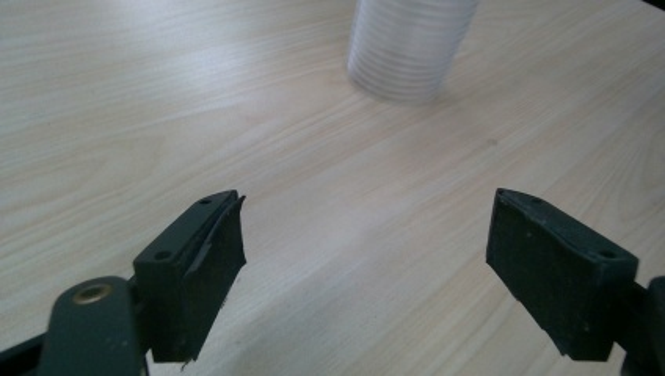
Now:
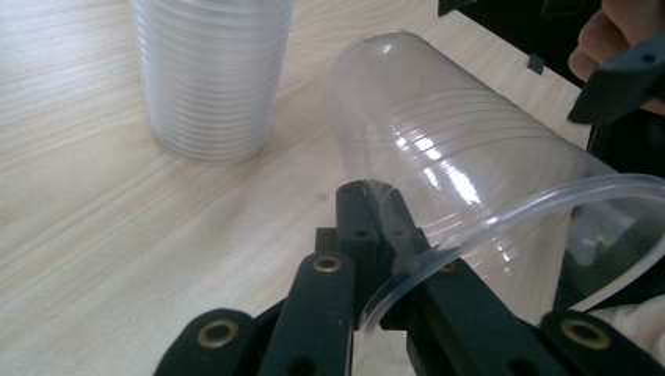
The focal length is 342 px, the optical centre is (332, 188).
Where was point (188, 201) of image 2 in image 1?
[379, 128]
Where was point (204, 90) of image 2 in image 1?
[412, 29]
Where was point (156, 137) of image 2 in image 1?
[353, 79]
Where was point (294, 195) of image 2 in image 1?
[466, 136]
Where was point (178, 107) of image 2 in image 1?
[384, 46]
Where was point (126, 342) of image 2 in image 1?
[340, 214]
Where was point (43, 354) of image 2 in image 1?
[287, 208]
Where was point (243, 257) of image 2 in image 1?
[426, 175]
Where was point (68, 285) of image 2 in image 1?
[298, 169]
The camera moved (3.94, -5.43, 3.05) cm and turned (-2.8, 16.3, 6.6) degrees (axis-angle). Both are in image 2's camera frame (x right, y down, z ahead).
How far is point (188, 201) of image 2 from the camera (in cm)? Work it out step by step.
Same point in image 1: (379, 128)
Lens distortion: small
With the camera's turn undone = (379, 128) rotated by (2.8, -16.3, -6.6) degrees = (273, 111)
Disparity in y = 111 − 201 = -90 px
Pixels from centre = 111 − 188 = -77 px
Depth = (focal length × move down − pixels from centre × move ahead) ÷ disparity = (342 × (-5.43) − (-77) × 3.05) ÷ (-90) = (-1857.06 − (-234.85)) ÷ (-90) = -1622.21 ÷ (-90) = 18.0 cm
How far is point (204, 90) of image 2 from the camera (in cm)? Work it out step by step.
Same point in image 1: (412, 29)
Lens distortion: small
With the camera's turn undone = (412, 29) rotated by (2.8, -16.3, -6.6) degrees = (294, 9)
Disparity in x = 294 − 204 = 90 px
Pixels from centre = 294 − 332 = -38 px
Depth = (focal length × move right − pixels from centre × move ahead) ÷ disparity = (342 × 3.94 − (-38) × 3.05) ÷ 90 = (1347.48 − (-115.9)) ÷ 90 = 1463.38 ÷ 90 = 16.3 cm
